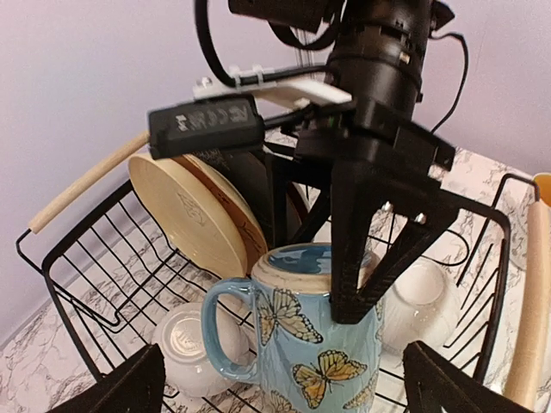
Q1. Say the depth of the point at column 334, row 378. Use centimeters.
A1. 14.3 cm

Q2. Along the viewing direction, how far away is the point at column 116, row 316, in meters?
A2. 0.378 m

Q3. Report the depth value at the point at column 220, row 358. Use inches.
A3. 7.6 in

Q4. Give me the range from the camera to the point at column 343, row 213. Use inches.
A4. 4.5 in

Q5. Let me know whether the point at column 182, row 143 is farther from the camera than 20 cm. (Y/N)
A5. N

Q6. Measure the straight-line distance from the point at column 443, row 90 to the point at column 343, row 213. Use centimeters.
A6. 58.7 cm

